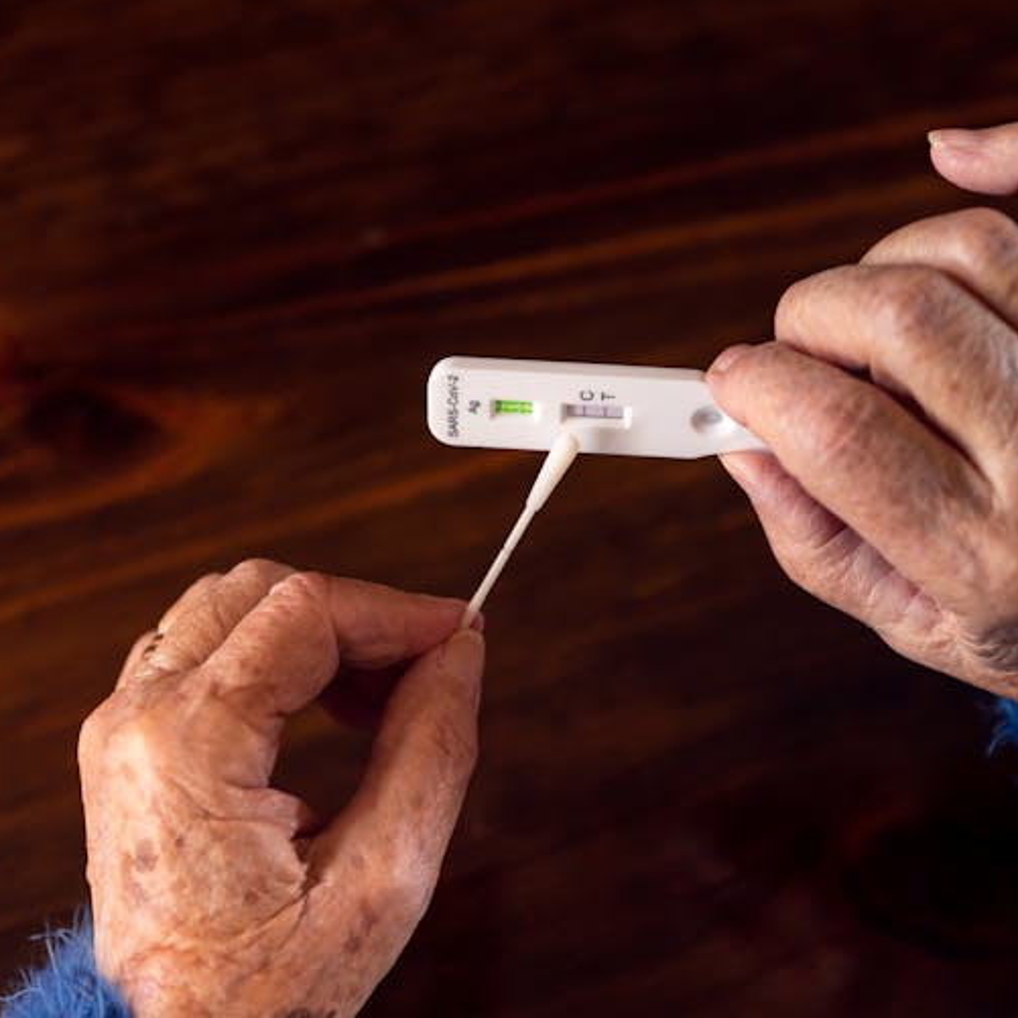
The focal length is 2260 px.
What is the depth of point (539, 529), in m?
0.49
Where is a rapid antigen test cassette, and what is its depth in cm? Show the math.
Location: (578, 407)
Endpoints: (427, 395), (765, 448)
Size in pixels = sqrt((765 - 427)^2 + (448 - 395)^2) = 342 px
True size: about 6.6 cm
Depth = focal length * true size / size in pixels = 2260 * 6.6 / 342 = 43.6 cm
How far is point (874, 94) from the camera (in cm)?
52.9
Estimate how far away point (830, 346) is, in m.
0.41
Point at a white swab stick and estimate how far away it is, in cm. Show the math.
Location: (527, 517)
Endpoints: (460, 628), (571, 435)
Size in pixels = sqrt((571 - 460)^2 + (628 - 435)^2) = 223 px
True size: about 4.3 cm
Depth = focal length * true size / size in pixels = 2260 * 4.3 / 223 = 43.6 cm
